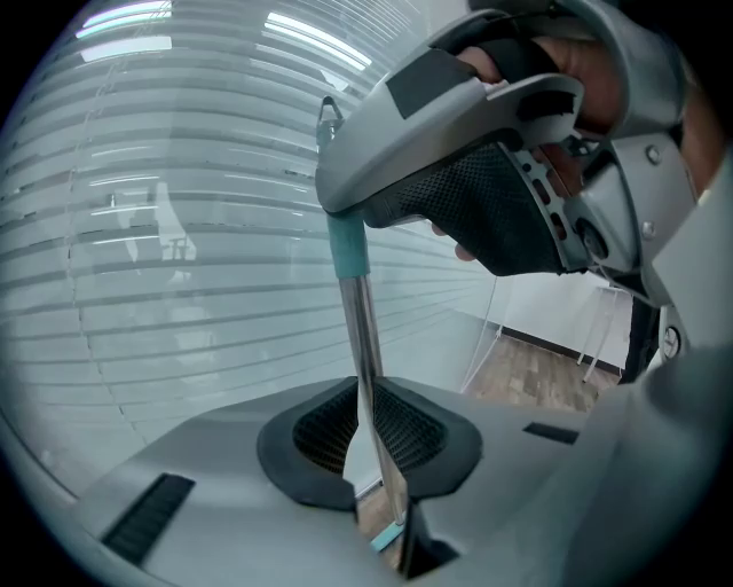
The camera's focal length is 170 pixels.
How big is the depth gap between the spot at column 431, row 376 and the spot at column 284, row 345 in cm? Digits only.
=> 26.3
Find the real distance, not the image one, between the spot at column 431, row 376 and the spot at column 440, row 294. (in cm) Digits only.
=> 23.5
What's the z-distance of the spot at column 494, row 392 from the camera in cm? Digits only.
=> 80.2
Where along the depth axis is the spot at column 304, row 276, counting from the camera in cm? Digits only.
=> 14.6
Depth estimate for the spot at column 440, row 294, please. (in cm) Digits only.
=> 31.9
